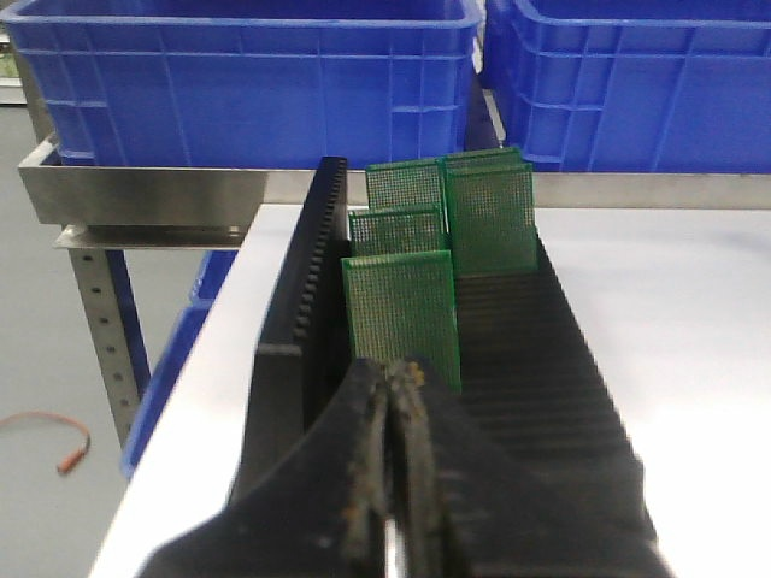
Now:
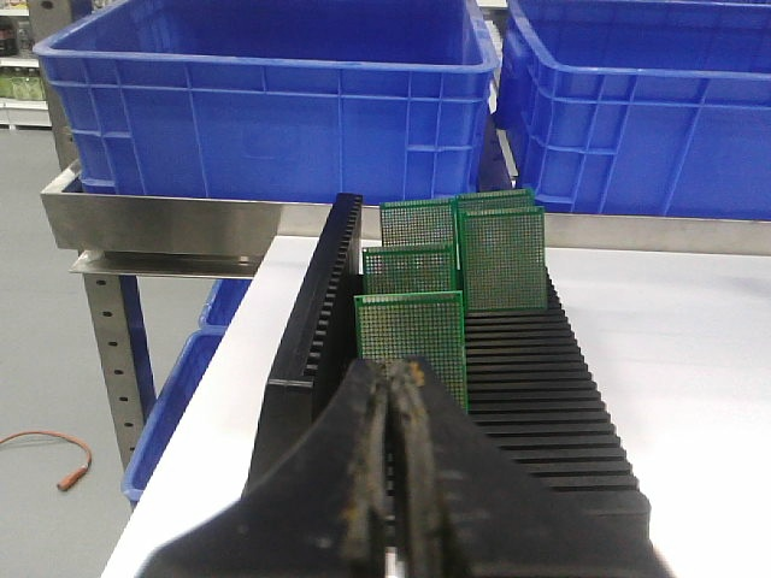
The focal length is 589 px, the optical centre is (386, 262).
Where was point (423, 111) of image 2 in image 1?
[406, 70]
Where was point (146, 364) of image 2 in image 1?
[139, 340]
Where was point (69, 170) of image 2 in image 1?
[46, 142]
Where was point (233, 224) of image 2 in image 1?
[217, 193]
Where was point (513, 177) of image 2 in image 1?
[501, 139]
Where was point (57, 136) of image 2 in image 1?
[31, 108]
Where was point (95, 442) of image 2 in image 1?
[93, 422]
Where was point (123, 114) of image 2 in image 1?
[97, 83]
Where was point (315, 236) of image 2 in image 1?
[300, 203]
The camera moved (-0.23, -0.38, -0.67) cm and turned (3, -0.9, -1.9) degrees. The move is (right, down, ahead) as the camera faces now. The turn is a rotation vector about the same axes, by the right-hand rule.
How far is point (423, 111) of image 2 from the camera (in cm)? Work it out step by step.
In image 1: (406, 70)
Lens distortion: small
Corrected for the turn = (406, 70) rotated by (-3, 0.9, 1.9) degrees = (421, 104)
Disparity in y = 104 − 111 = -7 px, too small to triangulate
Depth by eye ≈ 55.0 cm
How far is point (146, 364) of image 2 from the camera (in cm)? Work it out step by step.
In image 1: (139, 340)
Lens distortion: small
Corrected for the turn = (139, 340) rotated by (-3, 0.9, 1.9) degrees = (145, 363)
Disparity in x = 145 − 146 = -1 px, too small to triangulate
Depth by eye ≈ 90.1 cm
